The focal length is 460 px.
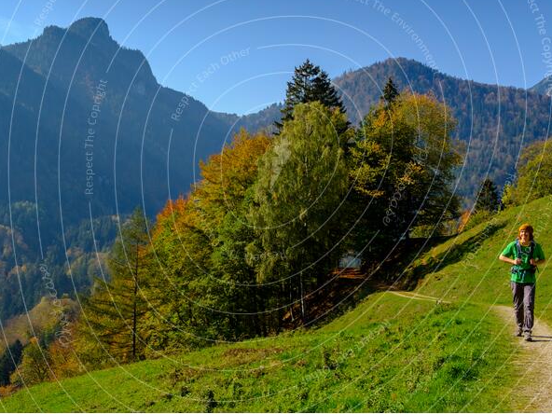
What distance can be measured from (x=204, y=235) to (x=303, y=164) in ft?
42.8

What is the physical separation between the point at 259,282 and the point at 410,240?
23.9 m

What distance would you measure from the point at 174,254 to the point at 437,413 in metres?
36.6

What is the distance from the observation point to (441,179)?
53.5 meters

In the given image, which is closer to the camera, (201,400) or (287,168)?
(201,400)

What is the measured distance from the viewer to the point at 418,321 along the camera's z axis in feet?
60.7

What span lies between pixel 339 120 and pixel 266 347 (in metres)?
31.3

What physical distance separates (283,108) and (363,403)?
48881 mm

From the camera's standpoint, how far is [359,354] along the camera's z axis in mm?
16281

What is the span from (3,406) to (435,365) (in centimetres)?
2128

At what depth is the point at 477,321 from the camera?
53.0 ft

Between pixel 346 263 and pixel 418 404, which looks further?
pixel 346 263

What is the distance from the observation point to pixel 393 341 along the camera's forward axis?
1655cm

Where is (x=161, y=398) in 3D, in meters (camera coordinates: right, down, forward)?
(-4.30, 7.19, 17.51)

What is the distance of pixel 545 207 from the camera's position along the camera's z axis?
132ft

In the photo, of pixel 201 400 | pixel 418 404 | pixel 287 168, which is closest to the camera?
pixel 418 404

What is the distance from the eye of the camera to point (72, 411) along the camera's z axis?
20.2 metres

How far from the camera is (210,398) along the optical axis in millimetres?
15515

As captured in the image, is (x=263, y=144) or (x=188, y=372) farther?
(x=263, y=144)

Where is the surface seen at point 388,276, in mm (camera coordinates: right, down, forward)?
(11555, 7106, 47074)

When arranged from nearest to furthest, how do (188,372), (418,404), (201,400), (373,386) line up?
1. (418,404)
2. (373,386)
3. (201,400)
4. (188,372)

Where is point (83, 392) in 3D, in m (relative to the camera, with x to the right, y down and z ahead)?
(-9.46, 9.08, 22.89)

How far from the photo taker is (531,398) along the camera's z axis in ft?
31.5
